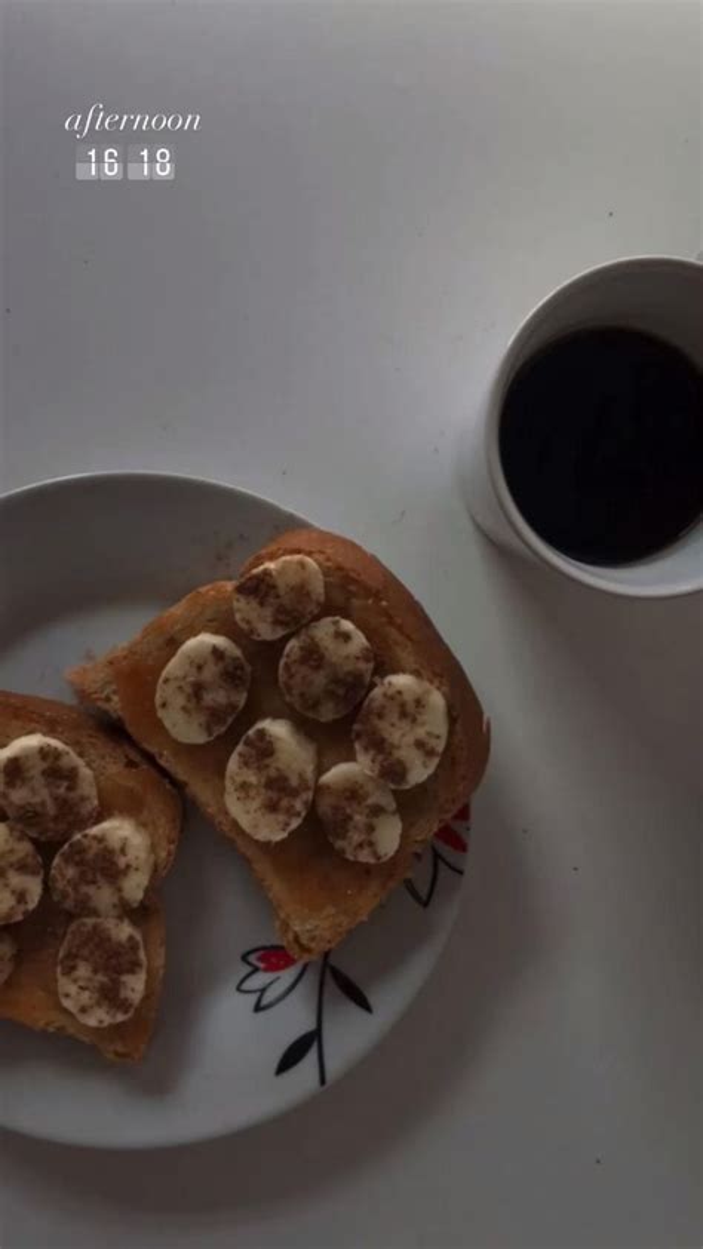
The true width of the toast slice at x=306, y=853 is 99 mm.
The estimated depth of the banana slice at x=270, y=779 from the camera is 376 mm.
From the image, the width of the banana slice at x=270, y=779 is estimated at 25 mm.
